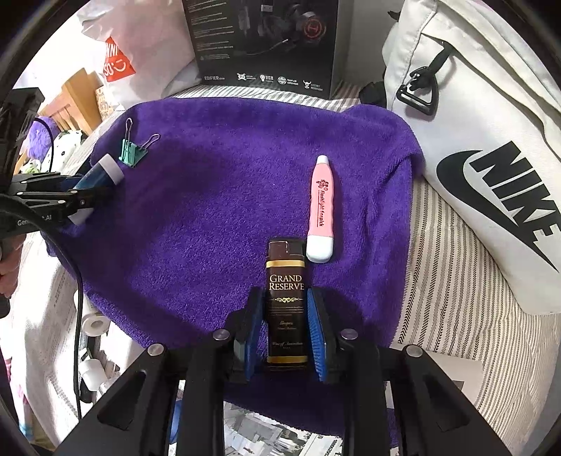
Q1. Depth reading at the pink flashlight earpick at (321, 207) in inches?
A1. 5.5

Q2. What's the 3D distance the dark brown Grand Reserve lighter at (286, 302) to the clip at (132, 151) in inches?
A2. 8.6

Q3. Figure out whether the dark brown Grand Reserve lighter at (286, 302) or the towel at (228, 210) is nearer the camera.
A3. dark brown Grand Reserve lighter

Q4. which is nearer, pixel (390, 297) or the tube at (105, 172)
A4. pixel (390, 297)

